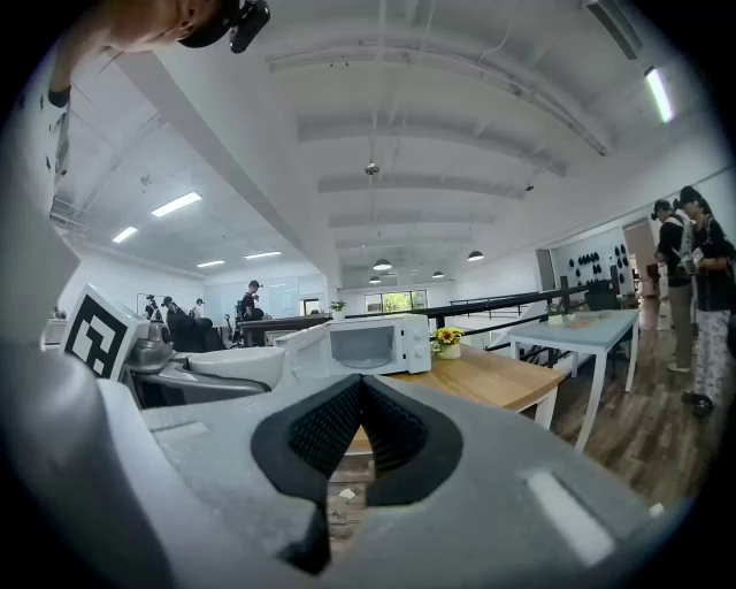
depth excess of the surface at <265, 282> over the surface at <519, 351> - 13.0 ft
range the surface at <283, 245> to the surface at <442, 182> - 15.0 ft
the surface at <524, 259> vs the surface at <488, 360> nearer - The surface at <488, 360>
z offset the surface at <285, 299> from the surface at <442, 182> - 5.8 ft
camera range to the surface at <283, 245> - 15.9 ft
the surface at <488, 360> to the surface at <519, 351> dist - 2.6 ft
